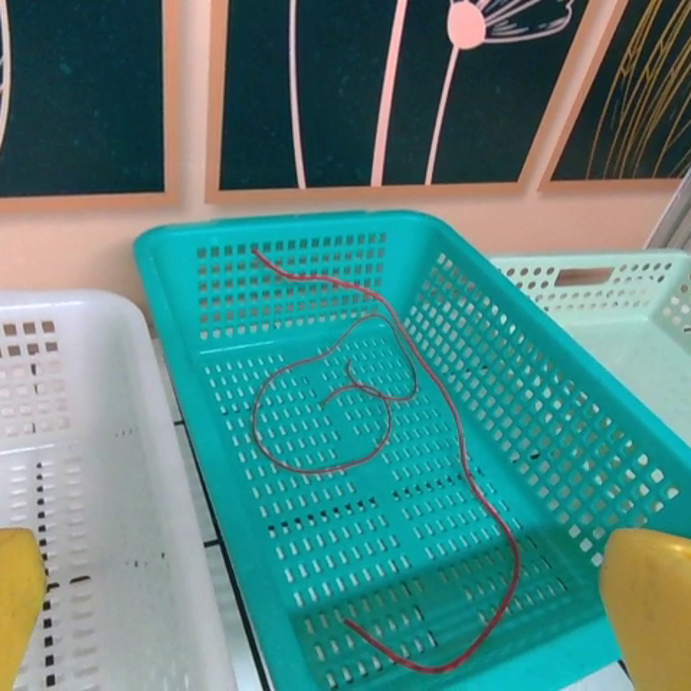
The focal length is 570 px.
**Which half of the picture (right or left) would you mask so that the part of the white basket at <10, 409> disappears? Answer in JSON.**
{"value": "left"}

**With sorted(objs, key=lambda o: -o.x), would the white basket at <10, 409> appear after or before a detection at the image's centre column? Answer in JSON.**
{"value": "after"}

